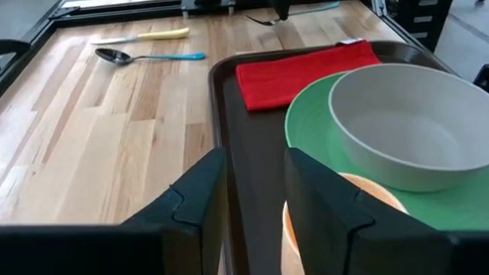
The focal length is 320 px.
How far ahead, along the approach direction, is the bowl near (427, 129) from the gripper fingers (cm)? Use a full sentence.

The axial distance from the jaws to the bowl near (427, 129) is 25.8 centimetres.

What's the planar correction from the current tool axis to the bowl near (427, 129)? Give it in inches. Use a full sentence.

The alignment correction needed for the bowl near (427, 129) in the gripper's frame is 9.0 inches right and 3.9 inches down.

